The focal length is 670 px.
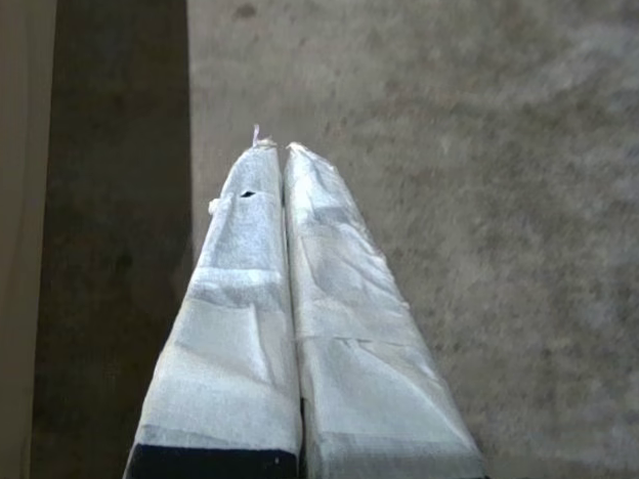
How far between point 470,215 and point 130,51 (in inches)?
16.60

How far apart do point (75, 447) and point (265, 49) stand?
47.5 cm

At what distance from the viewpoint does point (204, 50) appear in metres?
0.741

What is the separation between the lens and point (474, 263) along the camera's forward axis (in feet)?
2.454

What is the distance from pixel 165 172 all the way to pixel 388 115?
26.4 cm

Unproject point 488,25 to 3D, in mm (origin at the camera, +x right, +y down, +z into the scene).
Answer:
(203, -263, 834)

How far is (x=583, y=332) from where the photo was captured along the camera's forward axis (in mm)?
756

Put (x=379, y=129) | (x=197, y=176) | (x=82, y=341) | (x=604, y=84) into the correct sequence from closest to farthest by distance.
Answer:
(x=82, y=341) → (x=197, y=176) → (x=379, y=129) → (x=604, y=84)

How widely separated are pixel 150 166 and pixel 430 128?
322 millimetres

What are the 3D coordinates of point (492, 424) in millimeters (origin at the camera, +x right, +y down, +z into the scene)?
(168, 184, 708)

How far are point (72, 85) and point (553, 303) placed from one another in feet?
1.879

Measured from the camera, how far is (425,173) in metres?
0.763

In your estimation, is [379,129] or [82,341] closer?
[82,341]

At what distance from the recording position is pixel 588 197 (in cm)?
80.1

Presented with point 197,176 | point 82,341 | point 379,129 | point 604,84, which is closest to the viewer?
point 82,341

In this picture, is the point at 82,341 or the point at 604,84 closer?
the point at 82,341

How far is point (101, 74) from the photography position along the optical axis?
27.75 inches

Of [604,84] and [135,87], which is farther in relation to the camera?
[604,84]

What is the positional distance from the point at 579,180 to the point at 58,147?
1.917ft

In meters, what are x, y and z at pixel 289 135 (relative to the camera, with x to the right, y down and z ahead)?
(-0.035, -0.114, 0.723)

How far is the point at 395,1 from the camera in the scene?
81.4cm

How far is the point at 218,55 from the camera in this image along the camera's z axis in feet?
2.441

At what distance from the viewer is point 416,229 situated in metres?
0.743
